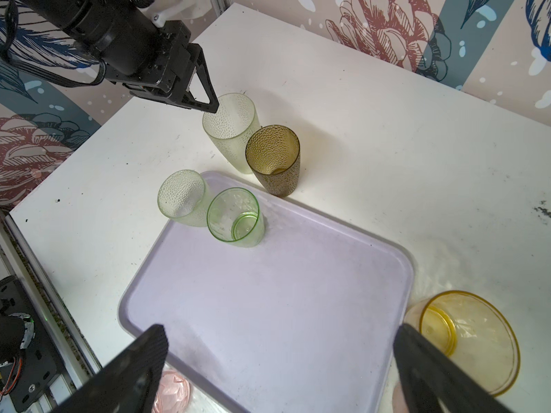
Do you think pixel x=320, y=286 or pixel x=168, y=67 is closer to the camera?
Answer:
The nearer one is pixel x=168, y=67.
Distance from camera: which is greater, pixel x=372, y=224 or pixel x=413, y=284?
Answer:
Pixel x=372, y=224 is the more distant one.
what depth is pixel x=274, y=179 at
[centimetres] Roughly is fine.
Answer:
32 cm from the camera.
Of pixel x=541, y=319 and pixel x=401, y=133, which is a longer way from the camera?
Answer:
I'd go with pixel x=401, y=133.
